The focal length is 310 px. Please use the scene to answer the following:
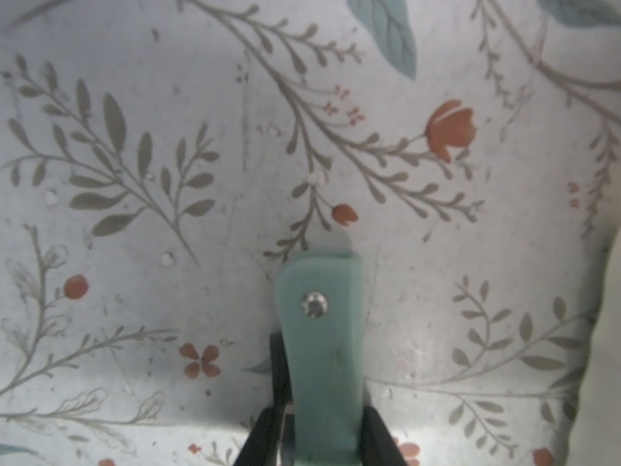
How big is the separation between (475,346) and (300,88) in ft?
0.259

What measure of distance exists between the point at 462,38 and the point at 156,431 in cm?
13.0

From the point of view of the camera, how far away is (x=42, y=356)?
9.1 cm

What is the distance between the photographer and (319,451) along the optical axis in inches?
3.30

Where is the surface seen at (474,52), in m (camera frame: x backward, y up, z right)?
(-0.068, 0.037, 0.036)

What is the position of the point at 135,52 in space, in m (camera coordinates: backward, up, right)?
(-0.071, 0.037, -0.038)

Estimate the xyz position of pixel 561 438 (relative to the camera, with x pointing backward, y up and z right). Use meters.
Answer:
(-0.091, -0.060, 0.078)

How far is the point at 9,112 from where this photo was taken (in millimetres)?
75

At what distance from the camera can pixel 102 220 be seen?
80 mm

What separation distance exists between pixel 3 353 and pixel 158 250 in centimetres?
5.9

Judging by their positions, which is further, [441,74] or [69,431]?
[69,431]

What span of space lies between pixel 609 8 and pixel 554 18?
0.036 ft

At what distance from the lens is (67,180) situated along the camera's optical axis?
0.078 metres

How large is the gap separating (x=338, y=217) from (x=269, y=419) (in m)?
0.057

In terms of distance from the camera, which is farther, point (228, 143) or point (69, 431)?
point (69, 431)

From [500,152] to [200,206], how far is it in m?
0.073

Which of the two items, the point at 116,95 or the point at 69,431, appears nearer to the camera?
the point at 116,95

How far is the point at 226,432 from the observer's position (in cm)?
9.5

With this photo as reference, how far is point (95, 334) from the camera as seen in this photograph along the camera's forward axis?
0.088 metres

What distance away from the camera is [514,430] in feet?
0.300

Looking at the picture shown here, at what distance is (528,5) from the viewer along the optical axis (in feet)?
0.216
